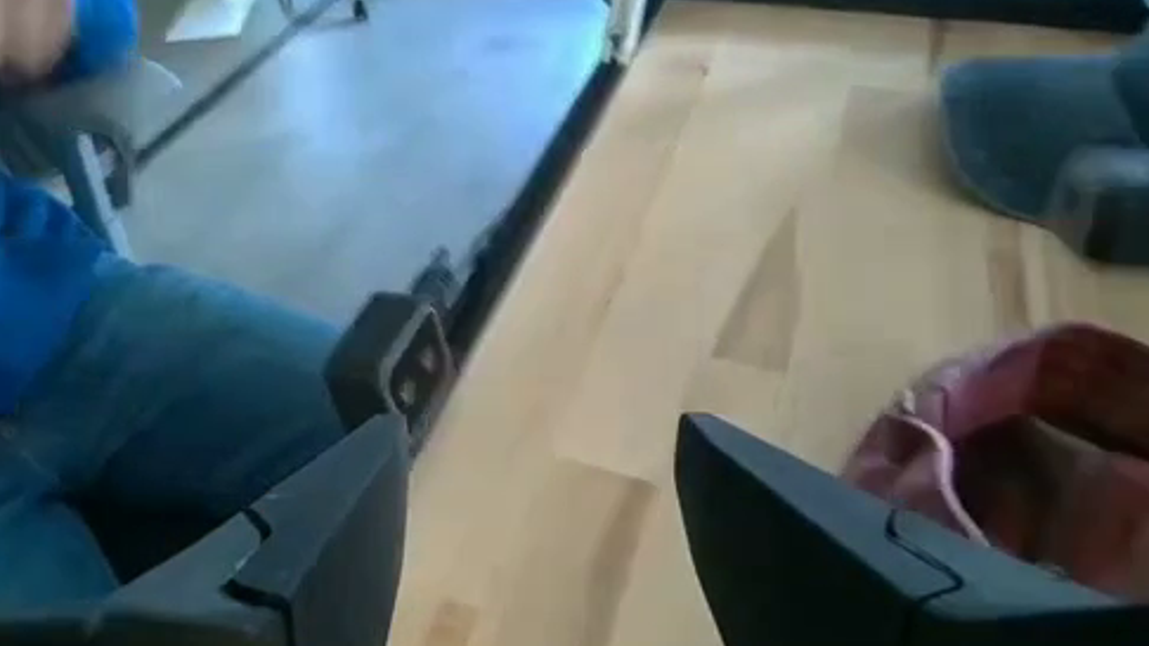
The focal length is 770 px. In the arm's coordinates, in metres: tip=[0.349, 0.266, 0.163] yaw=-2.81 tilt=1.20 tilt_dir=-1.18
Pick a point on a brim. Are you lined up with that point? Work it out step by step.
Brim: at (1031, 110)
Where the gripper would land if lowered vertically: below the image
Gap right in the image ≈ 0.243 m
Gap up in the image ≈ 0.277 m
Image right, in the arm's axes = (cos(yaw), sin(yaw)) = (cos(-2.81), sin(-2.81)) = (-0.946, -0.326)
Image up, in the arm's axes = (-sin(yaw), cos(yaw)) = (0.326, -0.946)
Move = gap right * image right + gap up * image up = 0.243 * (-0.946, -0.326) + 0.277 * (0.326, -0.946) = (-0.140, -0.341) m
Goal = tip + move = (0.349, 0.266) + (-0.140, -0.341) = (0.209, -0.075) m
Length of the move = sqrt((-0.140)^2 + (-0.341)^2) = 0.369 m
Lined up (within 0.02 m)? 0.369 >= 0.02, so no
